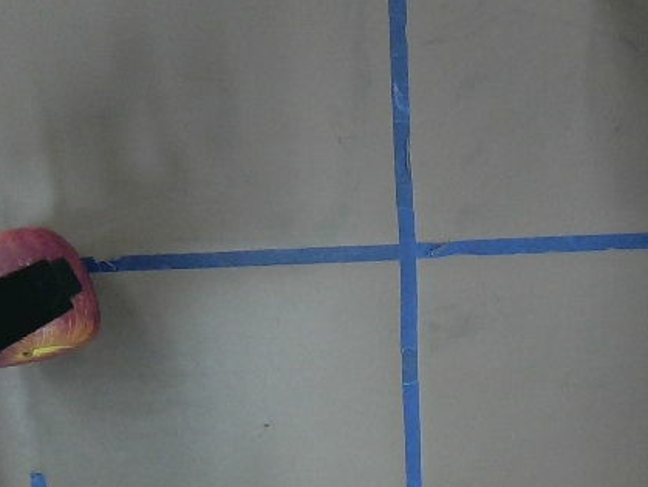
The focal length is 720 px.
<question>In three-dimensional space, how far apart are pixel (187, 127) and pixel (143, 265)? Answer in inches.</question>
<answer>3.4 inches</answer>
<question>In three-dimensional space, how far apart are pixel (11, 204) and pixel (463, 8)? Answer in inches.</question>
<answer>11.2 inches</answer>
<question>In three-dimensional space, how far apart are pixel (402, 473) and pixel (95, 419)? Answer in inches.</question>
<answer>7.8 inches</answer>
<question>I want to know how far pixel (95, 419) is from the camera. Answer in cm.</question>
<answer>46.0 centimeters</answer>
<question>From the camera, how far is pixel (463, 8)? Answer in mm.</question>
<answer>402 millimeters</answer>
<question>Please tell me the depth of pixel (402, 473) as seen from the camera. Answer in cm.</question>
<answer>45.0 centimeters</answer>
